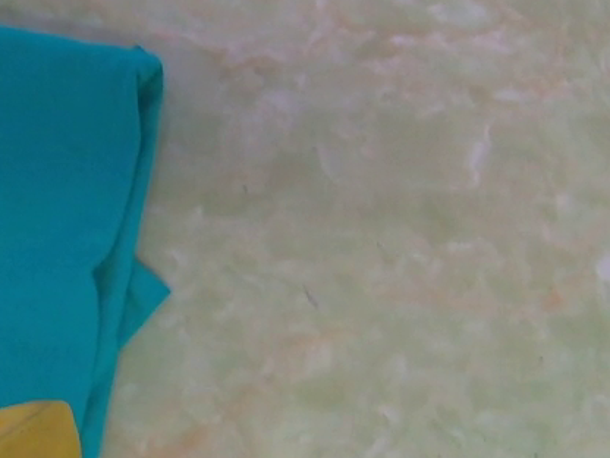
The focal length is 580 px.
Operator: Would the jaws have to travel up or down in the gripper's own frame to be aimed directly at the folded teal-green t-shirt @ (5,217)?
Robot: down
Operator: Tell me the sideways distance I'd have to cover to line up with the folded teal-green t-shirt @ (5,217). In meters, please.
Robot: left 0.145
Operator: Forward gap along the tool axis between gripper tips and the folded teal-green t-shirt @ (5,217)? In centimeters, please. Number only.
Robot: 13.0
